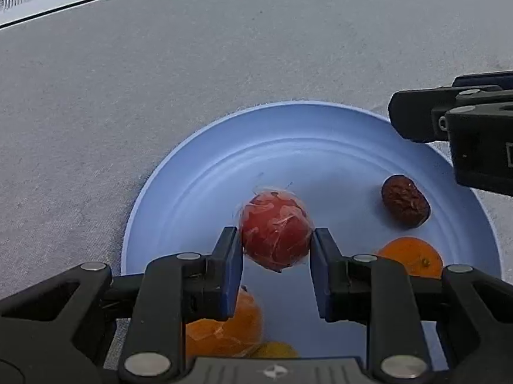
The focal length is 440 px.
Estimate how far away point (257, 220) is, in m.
0.146
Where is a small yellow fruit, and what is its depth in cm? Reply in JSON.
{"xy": [267, 347], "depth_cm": 19.2}
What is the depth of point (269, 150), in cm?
26.7
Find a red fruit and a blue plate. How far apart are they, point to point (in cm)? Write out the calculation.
Red fruit: pixel (277, 228), depth ≈ 14.2 cm
Blue plate: pixel (332, 154), depth ≈ 27.1 cm
Offset across the image ≈ 3.8 cm
Depth offset = 27.1 - 14.2 = 12.9 cm
Straight-line distance = sqrt(offset across the image^2 + depth offset^2) = sqrt(3.8^2 + 12.9^2) = 13.4 cm
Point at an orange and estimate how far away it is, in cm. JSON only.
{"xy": [416, 254], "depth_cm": 20.9}
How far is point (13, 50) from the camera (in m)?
0.316
